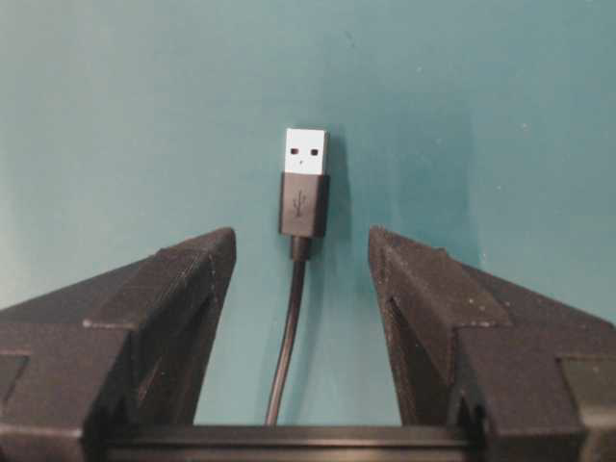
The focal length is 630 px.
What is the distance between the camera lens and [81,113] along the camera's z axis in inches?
6.73

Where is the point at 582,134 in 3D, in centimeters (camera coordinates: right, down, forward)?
(7.1, -2.7, 15.8)

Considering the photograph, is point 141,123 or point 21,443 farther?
point 141,123

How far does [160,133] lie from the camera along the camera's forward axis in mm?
169

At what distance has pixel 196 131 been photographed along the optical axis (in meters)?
0.168

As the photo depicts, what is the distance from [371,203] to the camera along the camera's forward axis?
167mm

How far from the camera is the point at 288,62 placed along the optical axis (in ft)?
0.536

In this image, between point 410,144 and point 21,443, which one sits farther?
point 410,144

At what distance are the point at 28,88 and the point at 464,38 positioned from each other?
0.117 metres

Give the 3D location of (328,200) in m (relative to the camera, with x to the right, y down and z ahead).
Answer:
(0.007, -0.011, 0.168)

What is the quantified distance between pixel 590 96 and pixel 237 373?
11.9cm

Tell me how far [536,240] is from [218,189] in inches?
3.37

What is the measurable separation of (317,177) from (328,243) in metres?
0.020

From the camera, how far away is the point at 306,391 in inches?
6.94

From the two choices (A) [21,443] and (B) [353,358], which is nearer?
(A) [21,443]

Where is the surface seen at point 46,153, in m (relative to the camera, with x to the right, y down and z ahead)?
(-0.071, -0.024, 0.173)

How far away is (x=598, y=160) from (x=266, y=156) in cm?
8.5

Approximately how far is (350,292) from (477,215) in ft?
0.129

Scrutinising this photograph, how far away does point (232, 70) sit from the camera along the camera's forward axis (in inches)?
6.50

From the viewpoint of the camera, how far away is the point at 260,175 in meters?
0.168

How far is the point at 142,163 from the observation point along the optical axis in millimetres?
171
